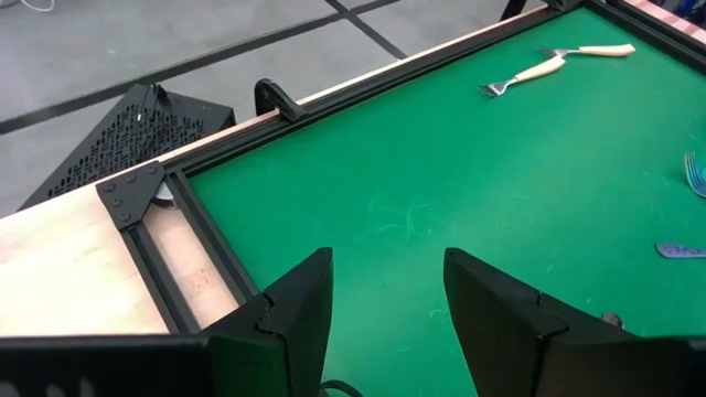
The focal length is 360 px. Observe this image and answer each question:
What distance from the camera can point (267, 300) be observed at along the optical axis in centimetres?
7.1

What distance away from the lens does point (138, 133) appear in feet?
2.485

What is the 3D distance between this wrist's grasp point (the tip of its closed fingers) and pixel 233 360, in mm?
73

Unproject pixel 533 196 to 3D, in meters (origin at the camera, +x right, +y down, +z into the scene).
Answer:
(0.216, -0.006, 0.435)

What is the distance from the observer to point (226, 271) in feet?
1.062

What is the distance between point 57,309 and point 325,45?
1913 millimetres

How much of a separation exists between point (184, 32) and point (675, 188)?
7.023 ft

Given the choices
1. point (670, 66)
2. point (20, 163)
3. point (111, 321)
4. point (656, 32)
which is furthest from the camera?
point (20, 163)

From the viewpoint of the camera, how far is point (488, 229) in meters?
0.401

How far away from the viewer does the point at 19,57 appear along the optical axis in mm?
1653

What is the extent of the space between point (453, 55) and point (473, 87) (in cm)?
6.8

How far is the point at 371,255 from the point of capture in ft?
1.203

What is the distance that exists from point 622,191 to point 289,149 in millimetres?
429

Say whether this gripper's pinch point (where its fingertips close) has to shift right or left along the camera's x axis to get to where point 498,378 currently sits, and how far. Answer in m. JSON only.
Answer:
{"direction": "right", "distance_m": 0.019}

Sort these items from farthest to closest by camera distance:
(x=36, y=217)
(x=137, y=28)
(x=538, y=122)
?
1. (x=137, y=28)
2. (x=538, y=122)
3. (x=36, y=217)

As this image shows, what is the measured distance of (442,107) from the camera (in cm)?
50.4

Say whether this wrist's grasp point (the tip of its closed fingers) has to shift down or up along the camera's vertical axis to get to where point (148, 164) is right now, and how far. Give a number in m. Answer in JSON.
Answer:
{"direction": "up", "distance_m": 0.058}

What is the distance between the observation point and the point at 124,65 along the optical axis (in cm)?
169.9

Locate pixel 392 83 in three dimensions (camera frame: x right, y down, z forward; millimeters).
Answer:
(50, -169, 509)

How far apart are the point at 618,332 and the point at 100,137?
92.2 cm

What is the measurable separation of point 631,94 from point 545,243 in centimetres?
37.4

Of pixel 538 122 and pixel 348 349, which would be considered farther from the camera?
pixel 538 122

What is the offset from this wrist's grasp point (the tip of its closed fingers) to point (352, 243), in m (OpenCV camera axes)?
(-0.015, 0.024, 0.262)

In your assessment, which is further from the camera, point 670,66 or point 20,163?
point 20,163

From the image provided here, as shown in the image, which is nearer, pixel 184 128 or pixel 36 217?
pixel 36 217

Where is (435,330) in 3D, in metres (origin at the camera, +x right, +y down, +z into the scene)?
(0.073, 0.120, 0.332)

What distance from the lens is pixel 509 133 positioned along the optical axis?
0.492 meters
